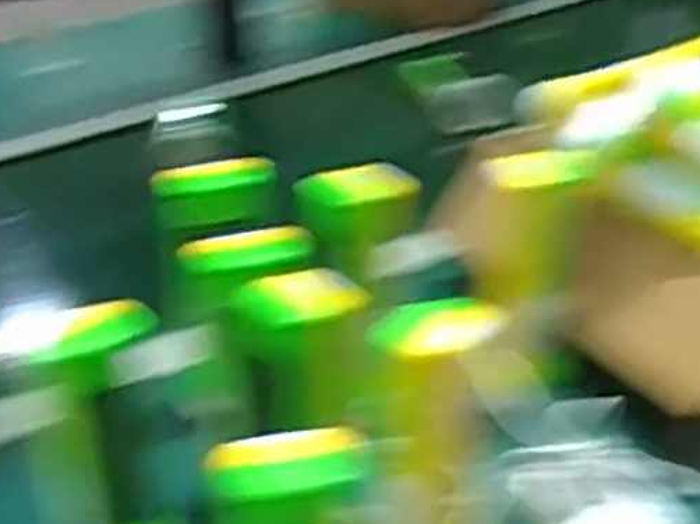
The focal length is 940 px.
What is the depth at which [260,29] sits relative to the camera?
56.85 inches

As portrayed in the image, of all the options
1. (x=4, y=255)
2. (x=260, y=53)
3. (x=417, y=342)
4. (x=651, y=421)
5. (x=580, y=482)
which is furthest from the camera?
(x=260, y=53)

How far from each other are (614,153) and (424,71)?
0.594 m

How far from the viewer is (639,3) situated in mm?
1629

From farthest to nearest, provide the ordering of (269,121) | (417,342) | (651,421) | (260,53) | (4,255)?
1. (260,53)
2. (269,121)
3. (4,255)
4. (651,421)
5. (417,342)

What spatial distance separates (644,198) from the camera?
60.4 cm

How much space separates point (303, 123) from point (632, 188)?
1.630ft

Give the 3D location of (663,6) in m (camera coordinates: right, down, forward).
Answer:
(0.540, -0.442, 1.655)

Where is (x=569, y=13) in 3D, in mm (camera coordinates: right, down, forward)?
(356, -403, 1550)

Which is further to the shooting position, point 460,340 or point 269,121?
point 269,121

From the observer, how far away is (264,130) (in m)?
1.011

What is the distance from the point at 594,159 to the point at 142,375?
345 mm

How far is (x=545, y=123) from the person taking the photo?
0.708 metres

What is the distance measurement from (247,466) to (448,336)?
11.6 cm

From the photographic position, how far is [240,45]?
1378 millimetres

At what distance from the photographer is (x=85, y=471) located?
0.477m

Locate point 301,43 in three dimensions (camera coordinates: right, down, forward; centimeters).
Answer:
(-7.6, -34.3, 149.1)

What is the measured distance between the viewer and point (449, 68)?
3.884 ft

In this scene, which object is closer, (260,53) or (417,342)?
(417,342)

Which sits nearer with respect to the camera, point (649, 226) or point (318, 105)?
point (649, 226)

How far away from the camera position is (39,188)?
0.909 m

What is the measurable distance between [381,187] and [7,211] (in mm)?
473
